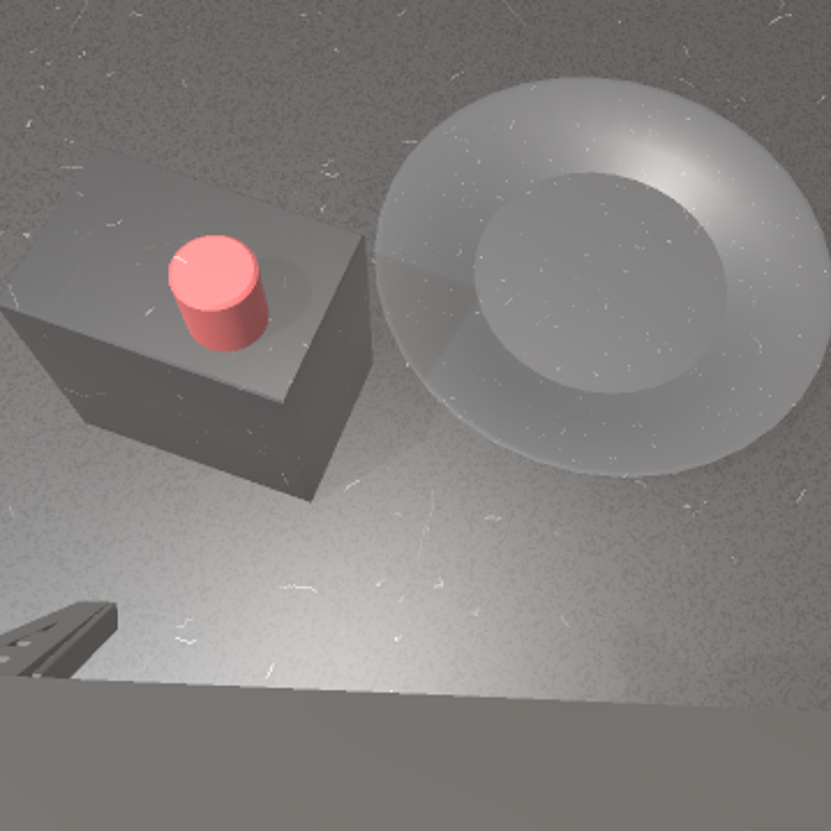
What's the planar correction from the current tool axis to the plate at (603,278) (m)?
right: 0.045 m / up: 0.037 m
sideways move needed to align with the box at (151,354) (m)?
left: 0.106 m
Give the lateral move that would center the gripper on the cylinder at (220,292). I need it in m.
left: 0.079 m
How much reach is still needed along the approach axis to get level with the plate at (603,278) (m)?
0.304 m
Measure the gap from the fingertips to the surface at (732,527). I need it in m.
0.273 m
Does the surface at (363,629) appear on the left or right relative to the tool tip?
left
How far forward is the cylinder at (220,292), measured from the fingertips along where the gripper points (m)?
0.146 m
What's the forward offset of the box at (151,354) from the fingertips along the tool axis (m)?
0.164 m
